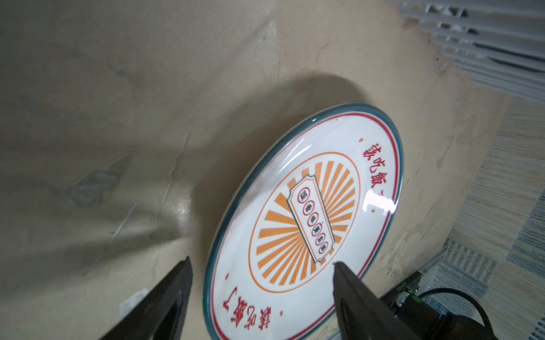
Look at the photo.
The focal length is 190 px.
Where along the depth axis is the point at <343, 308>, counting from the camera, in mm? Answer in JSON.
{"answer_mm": 90}
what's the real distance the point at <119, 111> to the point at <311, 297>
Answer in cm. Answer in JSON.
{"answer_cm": 21.3}
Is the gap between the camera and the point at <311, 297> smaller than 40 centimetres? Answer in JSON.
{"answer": true}
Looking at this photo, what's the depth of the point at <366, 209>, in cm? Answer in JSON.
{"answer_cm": 19.6}
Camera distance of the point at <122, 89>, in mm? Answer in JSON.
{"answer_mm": 77}
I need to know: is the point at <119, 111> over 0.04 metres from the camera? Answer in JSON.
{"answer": true}
